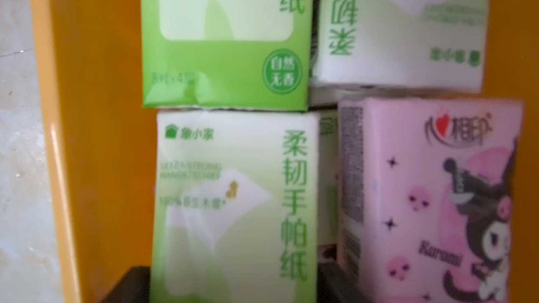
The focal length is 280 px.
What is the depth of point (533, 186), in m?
0.10
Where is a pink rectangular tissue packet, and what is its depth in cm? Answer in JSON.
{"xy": [428, 154], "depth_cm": 8.6}
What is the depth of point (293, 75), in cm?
8.3
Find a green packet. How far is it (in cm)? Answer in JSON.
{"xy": [237, 178], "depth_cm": 8.4}
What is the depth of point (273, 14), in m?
0.08
